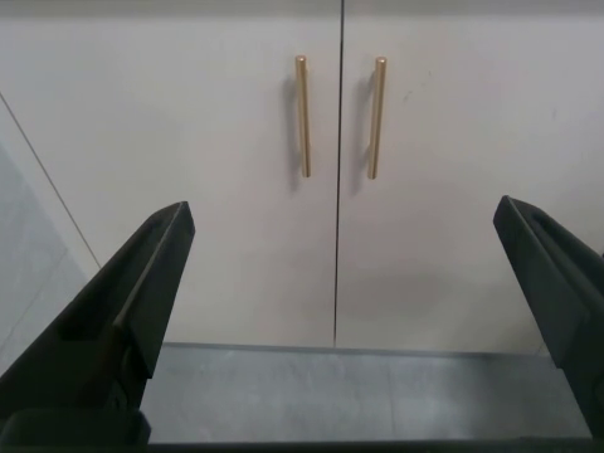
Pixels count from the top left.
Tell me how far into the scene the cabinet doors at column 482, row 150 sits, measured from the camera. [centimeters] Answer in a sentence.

Measured from the camera, the cabinet doors at column 482, row 150 is 46.1cm away.

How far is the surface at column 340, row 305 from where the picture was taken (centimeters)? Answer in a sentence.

The surface at column 340, row 305 is at a depth of 69.7cm.

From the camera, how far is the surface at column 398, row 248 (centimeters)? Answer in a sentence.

The distance between the lens and the surface at column 398, row 248 is 58.7cm.

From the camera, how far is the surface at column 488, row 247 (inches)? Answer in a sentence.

The estimated depth of the surface at column 488, row 247 from the camera is 22.5in.

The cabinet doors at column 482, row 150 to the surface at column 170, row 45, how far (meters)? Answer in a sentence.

The surface at column 170, row 45 lies at a distance from the cabinet doors at column 482, row 150 of about 0.352m.

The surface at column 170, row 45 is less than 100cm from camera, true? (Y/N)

Y

